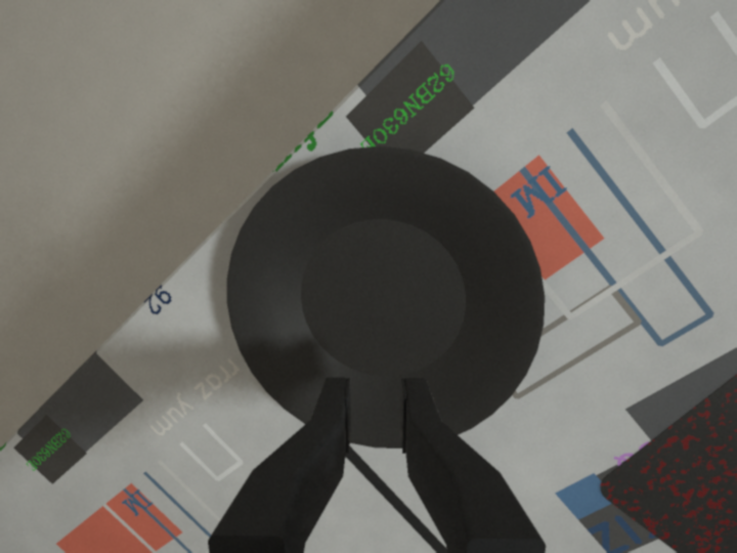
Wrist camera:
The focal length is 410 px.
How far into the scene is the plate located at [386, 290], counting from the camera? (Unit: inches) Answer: It's 8.5 inches away.
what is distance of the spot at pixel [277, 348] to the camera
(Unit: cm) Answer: Roughly 22.5 centimetres from the viewpoint.
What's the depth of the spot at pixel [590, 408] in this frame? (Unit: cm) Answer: I'd estimate 22.1 centimetres.
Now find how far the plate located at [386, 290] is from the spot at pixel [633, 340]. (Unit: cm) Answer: About 12.6 centimetres, straight-line.
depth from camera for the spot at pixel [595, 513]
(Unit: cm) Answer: 23.9 centimetres from the camera.
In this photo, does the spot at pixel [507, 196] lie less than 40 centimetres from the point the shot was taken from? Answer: Yes
